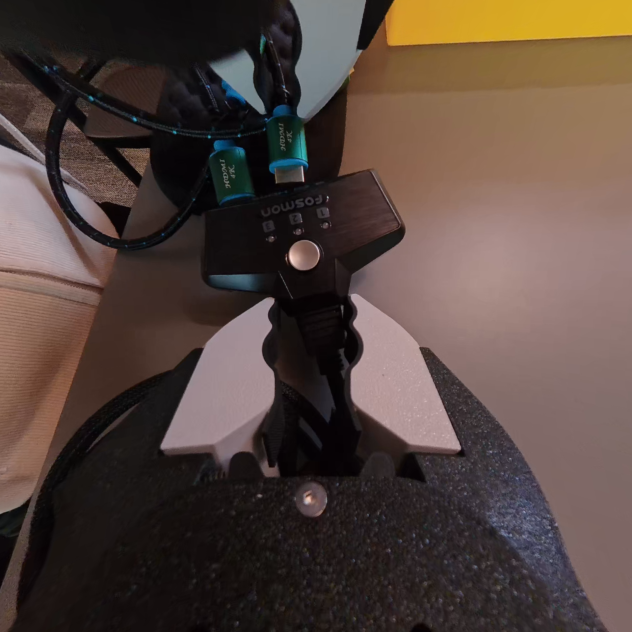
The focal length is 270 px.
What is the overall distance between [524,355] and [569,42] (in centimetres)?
24.1

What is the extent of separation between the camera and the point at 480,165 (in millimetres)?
174

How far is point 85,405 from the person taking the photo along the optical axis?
14.7cm

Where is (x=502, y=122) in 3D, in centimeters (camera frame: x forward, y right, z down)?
(18.2, 12.8, -13.2)

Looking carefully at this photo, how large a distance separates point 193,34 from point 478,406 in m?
0.094

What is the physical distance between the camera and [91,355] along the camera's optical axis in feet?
0.504

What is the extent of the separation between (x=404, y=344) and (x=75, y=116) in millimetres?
548

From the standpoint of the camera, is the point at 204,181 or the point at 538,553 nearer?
the point at 538,553

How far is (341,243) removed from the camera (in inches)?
4.91

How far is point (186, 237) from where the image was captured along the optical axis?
17.1 cm

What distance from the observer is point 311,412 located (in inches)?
5.43

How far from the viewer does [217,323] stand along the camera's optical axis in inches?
6.13

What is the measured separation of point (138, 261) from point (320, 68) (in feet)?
0.475

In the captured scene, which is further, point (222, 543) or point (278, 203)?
point (278, 203)

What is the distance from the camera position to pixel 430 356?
0.296 feet

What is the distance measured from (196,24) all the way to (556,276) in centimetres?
19.7

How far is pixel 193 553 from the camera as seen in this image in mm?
43

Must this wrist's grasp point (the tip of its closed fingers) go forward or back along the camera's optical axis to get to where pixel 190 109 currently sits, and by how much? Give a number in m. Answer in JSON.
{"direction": "forward", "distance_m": 0.024}

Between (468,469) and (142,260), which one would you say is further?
(142,260)

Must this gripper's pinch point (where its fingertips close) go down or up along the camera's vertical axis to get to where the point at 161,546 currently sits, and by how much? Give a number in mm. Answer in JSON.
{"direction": "down", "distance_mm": 46}

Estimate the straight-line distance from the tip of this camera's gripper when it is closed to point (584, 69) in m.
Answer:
0.260

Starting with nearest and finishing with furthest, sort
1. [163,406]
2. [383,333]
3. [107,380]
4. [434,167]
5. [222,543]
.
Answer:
[222,543]
[163,406]
[383,333]
[107,380]
[434,167]

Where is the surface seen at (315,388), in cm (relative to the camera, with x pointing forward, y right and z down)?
(14.5, 0.0, 4.0)

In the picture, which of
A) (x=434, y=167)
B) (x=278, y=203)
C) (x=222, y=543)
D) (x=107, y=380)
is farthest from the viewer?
(x=434, y=167)

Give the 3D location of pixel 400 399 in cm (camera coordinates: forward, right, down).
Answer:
(7.5, 2.4, 2.4)

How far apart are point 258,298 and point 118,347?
0.085 meters

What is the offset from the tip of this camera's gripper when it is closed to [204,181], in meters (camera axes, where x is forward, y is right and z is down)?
(0.008, -0.063, -0.069)
